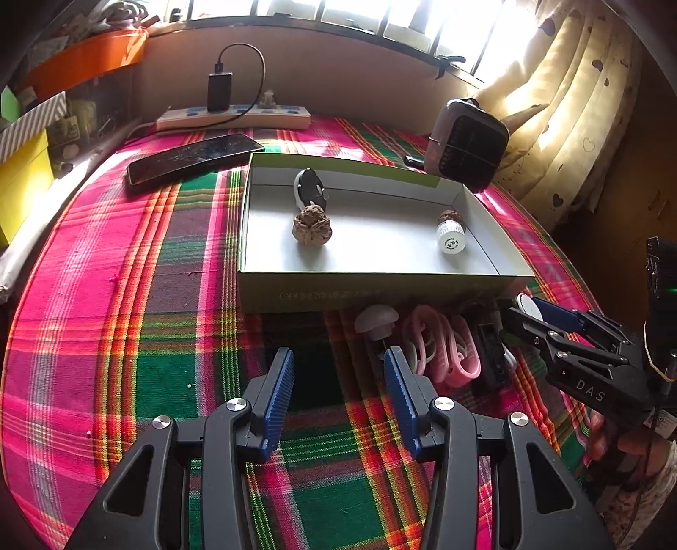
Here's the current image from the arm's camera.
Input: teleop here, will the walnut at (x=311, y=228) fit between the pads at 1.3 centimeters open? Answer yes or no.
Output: no
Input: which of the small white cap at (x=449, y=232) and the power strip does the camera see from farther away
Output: the power strip
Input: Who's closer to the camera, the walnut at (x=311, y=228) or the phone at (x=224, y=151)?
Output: the walnut
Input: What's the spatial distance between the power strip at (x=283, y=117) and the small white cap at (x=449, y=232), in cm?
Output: 31.7 centimeters
